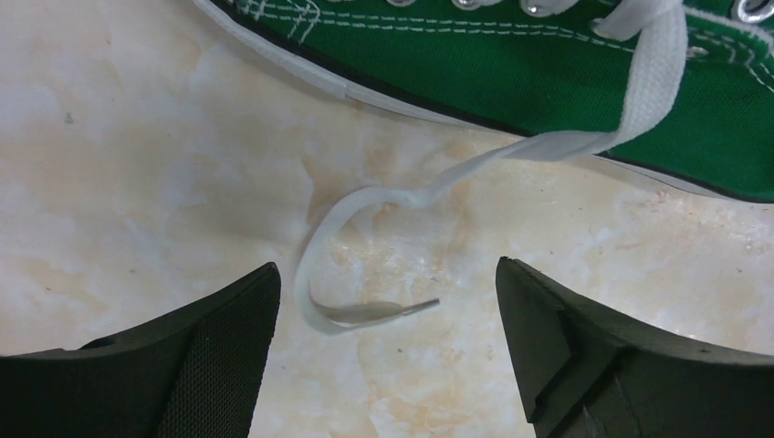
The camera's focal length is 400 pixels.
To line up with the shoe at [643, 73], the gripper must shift right.
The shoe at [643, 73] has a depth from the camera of 3 inches.
